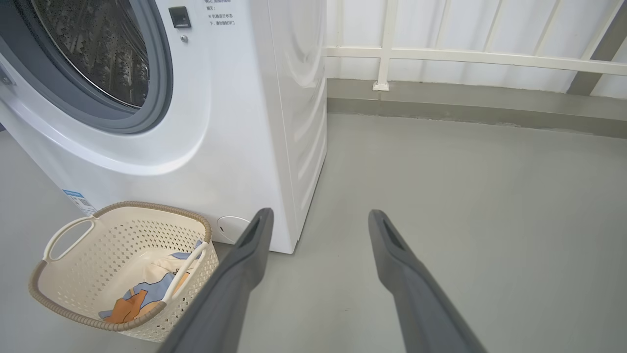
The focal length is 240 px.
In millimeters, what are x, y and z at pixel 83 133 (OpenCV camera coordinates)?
(-420, -78, 422)

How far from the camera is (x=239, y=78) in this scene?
278 millimetres

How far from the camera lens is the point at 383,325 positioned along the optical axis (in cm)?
41.0

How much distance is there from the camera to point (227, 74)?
278 millimetres

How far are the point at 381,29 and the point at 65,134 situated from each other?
1.036 meters

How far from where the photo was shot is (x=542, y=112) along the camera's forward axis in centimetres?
88.1

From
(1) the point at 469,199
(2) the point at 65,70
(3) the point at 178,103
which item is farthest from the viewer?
(1) the point at 469,199

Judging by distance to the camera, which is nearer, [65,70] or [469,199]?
[65,70]

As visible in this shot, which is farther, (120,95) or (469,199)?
(469,199)

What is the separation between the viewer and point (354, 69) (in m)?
1.113

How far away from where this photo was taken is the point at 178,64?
0.302 m

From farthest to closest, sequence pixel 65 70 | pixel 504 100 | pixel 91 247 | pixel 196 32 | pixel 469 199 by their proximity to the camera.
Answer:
1. pixel 504 100
2. pixel 469 199
3. pixel 91 247
4. pixel 65 70
5. pixel 196 32

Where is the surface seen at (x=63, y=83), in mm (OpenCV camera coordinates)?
(-438, -162, 397)

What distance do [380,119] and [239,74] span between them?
2.725 feet

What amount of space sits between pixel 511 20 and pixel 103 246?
1.423 m

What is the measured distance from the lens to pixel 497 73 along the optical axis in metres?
1.022

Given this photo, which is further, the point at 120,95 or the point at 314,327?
the point at 120,95

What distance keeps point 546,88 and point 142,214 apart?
5.060 feet

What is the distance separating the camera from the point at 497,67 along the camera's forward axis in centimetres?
100.8

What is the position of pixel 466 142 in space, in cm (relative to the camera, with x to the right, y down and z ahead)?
(54.3, -11.8, 84.9)

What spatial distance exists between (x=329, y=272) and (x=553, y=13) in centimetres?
115.2

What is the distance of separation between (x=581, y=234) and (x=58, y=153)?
114.4 cm

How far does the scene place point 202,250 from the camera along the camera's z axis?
39.4 centimetres
